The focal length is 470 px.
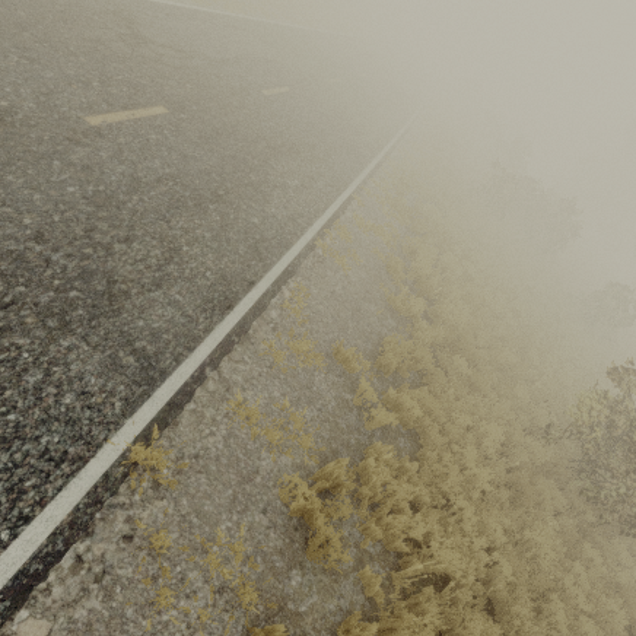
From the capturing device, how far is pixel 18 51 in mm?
7933

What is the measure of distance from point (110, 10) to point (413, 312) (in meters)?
9.59

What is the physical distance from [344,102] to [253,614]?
1945cm

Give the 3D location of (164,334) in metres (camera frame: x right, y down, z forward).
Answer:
(-1.88, 0.22, 6.00)

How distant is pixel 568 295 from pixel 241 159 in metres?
22.0

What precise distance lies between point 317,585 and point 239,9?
2096 cm

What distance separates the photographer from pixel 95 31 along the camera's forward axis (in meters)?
10.1

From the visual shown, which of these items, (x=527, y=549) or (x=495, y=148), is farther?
(x=495, y=148)

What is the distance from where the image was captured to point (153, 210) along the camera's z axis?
24.2 feet

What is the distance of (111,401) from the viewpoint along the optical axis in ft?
16.4

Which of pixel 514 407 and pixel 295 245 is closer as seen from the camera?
pixel 295 245

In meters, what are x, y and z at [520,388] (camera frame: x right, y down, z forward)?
(5.24, 1.84, 11.53)

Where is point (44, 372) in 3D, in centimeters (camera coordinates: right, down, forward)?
(-262, 54, 477)

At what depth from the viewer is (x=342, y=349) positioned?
27.4ft

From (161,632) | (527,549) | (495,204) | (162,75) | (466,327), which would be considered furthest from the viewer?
(495,204)

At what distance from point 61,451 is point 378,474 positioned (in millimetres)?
4027

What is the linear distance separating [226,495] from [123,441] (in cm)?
126

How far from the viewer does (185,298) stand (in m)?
6.64

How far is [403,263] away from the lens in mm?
12442

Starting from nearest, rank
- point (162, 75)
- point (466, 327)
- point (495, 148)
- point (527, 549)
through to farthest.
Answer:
point (527, 549), point (162, 75), point (466, 327), point (495, 148)

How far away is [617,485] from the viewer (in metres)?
9.06

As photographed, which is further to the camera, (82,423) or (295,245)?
(295,245)

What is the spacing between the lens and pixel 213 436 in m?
5.66
